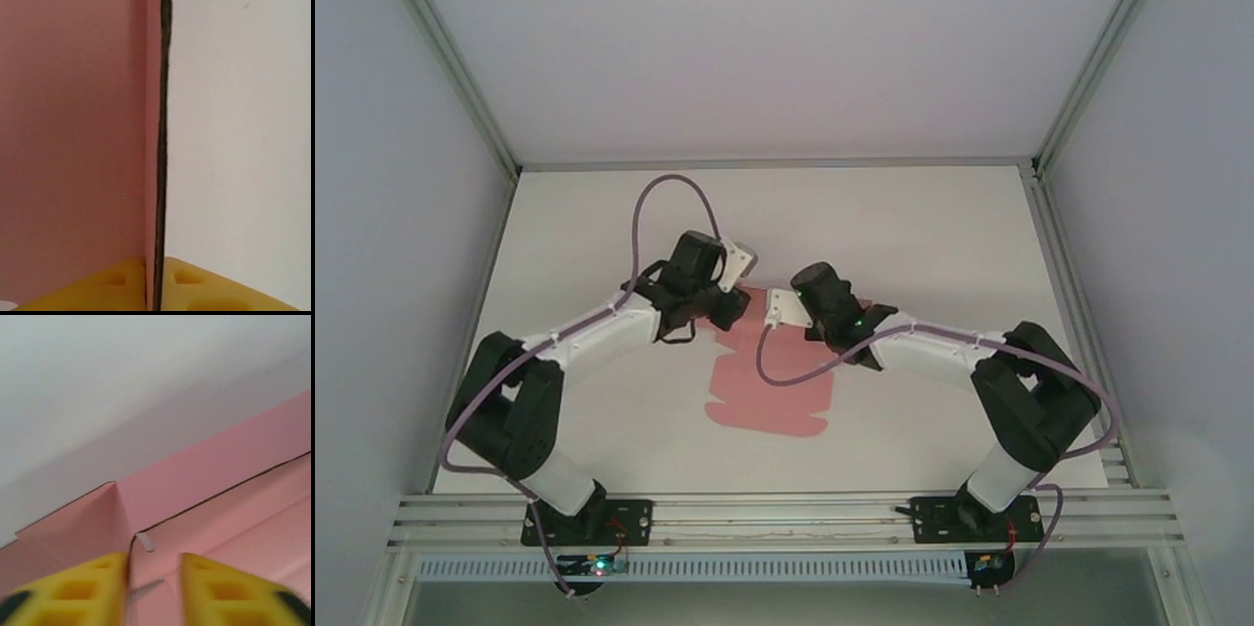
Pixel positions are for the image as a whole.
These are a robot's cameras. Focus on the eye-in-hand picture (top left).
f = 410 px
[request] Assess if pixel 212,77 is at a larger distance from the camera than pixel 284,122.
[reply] No.
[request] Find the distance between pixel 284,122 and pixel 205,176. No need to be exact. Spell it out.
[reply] One hundred seventeen millimetres.
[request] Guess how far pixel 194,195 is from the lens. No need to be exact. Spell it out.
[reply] Two hundred sixty-two millimetres.
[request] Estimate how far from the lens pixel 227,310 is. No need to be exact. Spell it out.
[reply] Seventy-four millimetres.
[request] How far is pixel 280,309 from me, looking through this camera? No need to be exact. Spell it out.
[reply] Seventy-one millimetres.
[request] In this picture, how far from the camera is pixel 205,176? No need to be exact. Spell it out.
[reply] Two hundred sixty-eight millimetres.
